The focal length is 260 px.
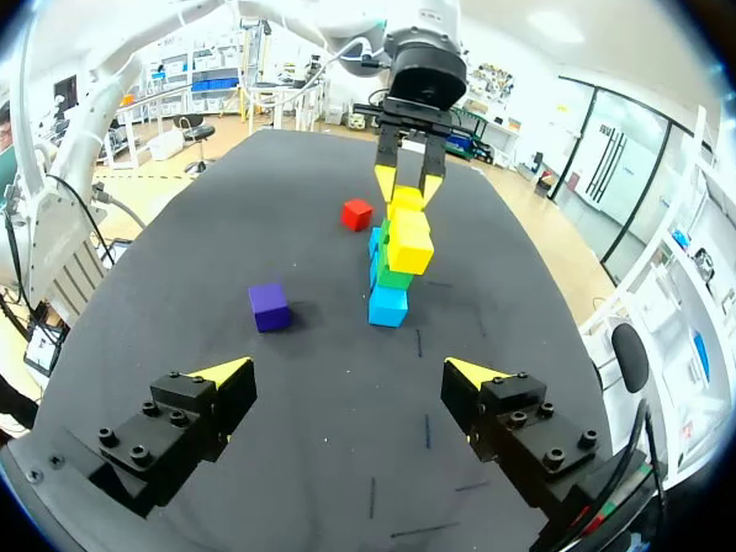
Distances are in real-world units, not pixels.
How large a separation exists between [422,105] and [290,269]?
230mm

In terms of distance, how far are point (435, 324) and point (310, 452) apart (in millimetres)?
177

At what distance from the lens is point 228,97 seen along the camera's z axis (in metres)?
3.05

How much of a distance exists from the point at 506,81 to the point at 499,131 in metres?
0.95

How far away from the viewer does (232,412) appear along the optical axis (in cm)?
7.4

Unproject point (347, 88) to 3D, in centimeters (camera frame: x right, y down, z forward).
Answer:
(-29.2, -286.8, 321.7)

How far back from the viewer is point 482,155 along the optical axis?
12.108 feet

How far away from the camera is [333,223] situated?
1.167 feet

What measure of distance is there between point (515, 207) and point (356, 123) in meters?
2.49

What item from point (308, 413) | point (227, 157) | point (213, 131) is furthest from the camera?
point (213, 131)

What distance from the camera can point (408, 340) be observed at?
9.74 inches

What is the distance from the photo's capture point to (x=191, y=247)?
0.880ft

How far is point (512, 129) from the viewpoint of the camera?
3501 millimetres

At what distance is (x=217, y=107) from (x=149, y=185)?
2.57 metres

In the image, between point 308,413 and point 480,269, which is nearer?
point 308,413

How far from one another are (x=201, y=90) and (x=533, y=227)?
5.14 m

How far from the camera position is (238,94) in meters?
3.03

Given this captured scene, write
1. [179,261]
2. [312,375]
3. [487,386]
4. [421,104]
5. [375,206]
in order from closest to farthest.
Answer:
[487,386] < [312,375] < [421,104] < [179,261] < [375,206]

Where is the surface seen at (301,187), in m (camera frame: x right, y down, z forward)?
(-0.111, -0.148, 0.411)

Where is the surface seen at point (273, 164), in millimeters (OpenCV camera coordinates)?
(-187, -221, 459)

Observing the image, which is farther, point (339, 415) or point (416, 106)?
point (416, 106)

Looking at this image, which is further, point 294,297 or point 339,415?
point 294,297

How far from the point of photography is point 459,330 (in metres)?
0.27
